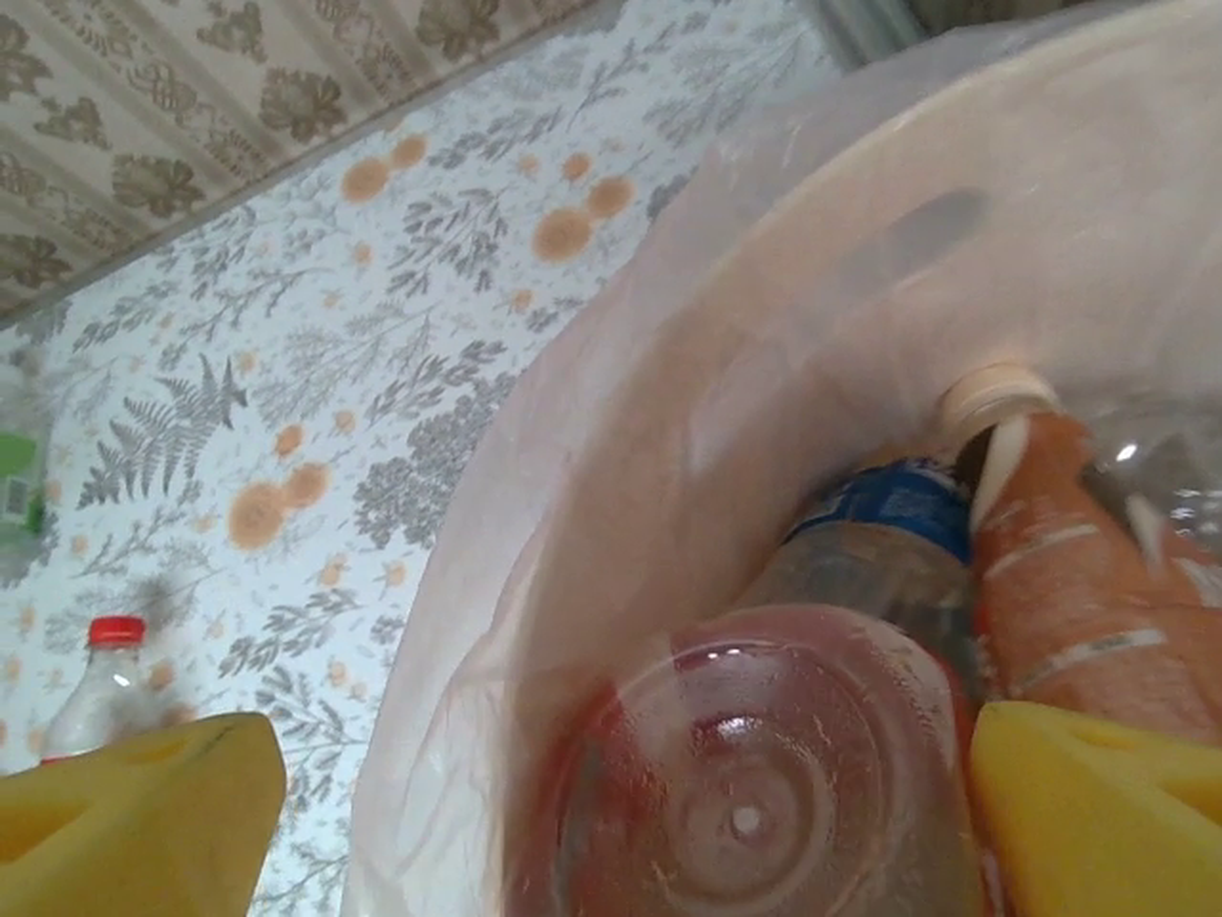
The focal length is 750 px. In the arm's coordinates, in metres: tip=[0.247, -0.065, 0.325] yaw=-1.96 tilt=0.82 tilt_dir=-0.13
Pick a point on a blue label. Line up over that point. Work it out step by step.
Blue label: at (888, 516)
Going straight down, the gripper lands at: (787, 725)
Gap right in the picture: about 0.045 m
Gap up in the picture: about 0.053 m
Picture right, in the arm's axes = (cos(yaw), sin(yaw)) = (cos(-1.96), sin(-1.96)) = (-0.379, -0.925)
Picture up, in the arm's axes = (-sin(yaw), cos(yaw)) = (0.925, -0.379)
Move = gap right * picture right + gap up * picture up = 0.045 * (-0.379, -0.925) + 0.053 * (0.925, -0.379) = (0.032, -0.062) m
New position = tip + move = (0.247, -0.065) + (0.032, -0.062) = (0.279, -0.127) m
Length of the move = sqrt(0.032^2 + (-0.062)^2) = 0.070 m
Already lined up (within 0.02 m)? 0.070 >= 0.02, so no
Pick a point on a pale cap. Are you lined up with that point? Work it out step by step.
Pale cap: at (999, 394)
Going straight down, the gripper lands at: (787, 725)
Gap right in the picture: about 0.080 m
Gap up in the picture: about 0.088 m
Picture right, in the arm's axes = (cos(yaw), sin(yaw)) = (cos(-1.96), sin(-1.96)) = (-0.379, -0.925)
Picture up, in the arm's axes = (-sin(yaw), cos(yaw)) = (0.925, -0.379)
Move = gap right * picture right + gap up * picture up = 0.080 * (-0.379, -0.925) + 0.088 * (0.925, -0.379) = (0.051, -0.107) m
New position = tip + move = (0.247, -0.065) + (0.051, -0.107) = (0.298, -0.172) m
Length of the move = sqrt(0.051^2 + (-0.107)^2) = 0.119 m
Lined up (within 0.02 m)? 0.119 >= 0.02, so no
